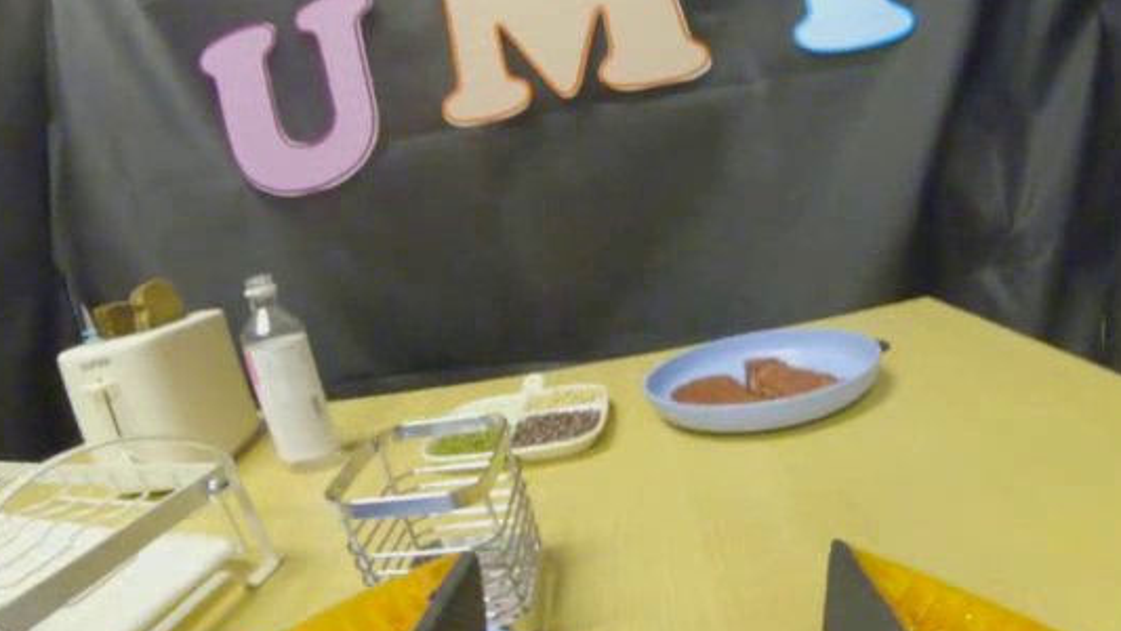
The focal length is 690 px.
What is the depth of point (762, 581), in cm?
30.3
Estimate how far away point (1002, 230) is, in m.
0.815
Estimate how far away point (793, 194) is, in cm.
83.6
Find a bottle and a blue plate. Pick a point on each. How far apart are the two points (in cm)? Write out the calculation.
Bottle: at (274, 337), depth ≈ 52.9 cm
Blue plate: at (836, 354), depth ≈ 57.8 cm
Difference in the image plane ≈ 48.4 cm
Depth difference = 57.8 - 52.9 = 4.9 cm
Distance = sqrt(difference in the image plane^2 + depth difference^2) = sqrt(48.4^2 + 4.9^2) = 48.6 cm
